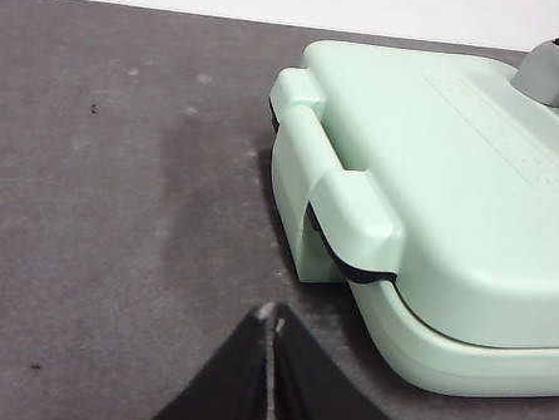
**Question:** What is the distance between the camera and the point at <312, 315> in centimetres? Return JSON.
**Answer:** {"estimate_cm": 30.0}

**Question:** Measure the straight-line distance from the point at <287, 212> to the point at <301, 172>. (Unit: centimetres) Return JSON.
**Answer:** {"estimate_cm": 4.1}

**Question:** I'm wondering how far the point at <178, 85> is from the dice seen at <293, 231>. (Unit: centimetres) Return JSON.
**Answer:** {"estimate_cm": null}

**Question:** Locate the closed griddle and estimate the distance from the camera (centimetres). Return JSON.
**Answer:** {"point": [461, 198], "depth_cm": 24.7}

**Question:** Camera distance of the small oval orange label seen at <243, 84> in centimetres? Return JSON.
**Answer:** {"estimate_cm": null}

